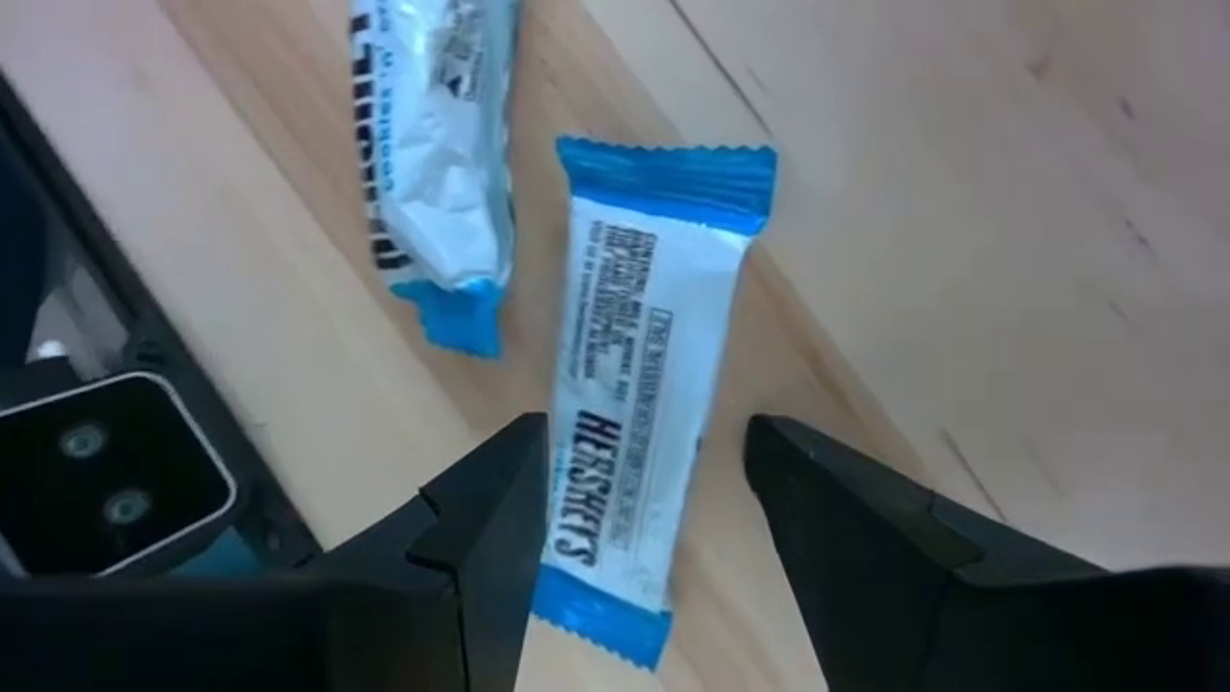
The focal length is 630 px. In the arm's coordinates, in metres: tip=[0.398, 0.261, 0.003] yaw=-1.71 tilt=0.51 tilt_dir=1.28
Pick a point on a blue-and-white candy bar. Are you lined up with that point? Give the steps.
Blue-and-white candy bar: pixel (639, 393)
Going straight down, the gripper lands at: (672, 448)
Gap right in the picture: about -0.004 m
Gap up in the picture: about 0.012 m
Picture right, in the arm's axes = (cos(yaw), sin(yaw)) = (cos(-1.71), sin(-1.71)) = (-0.139, -0.990)
Picture up, in the arm's axes = (-sin(yaw), cos(yaw)) = (0.990, -0.139)
Move = gap right * picture right + gap up * picture up = -0.004 * (-0.139, -0.990) + 0.012 * (0.990, -0.139) = (0.012, 0.002) m
New position = tip + move = (0.398, 0.261) + (0.012, 0.002) = (0.410, 0.263) m
Length of the move = sqrt(0.012^2 + 0.002^2) = 0.012 m
Lined up (within 0.02 m)? 0.012 < 0.02, so yes
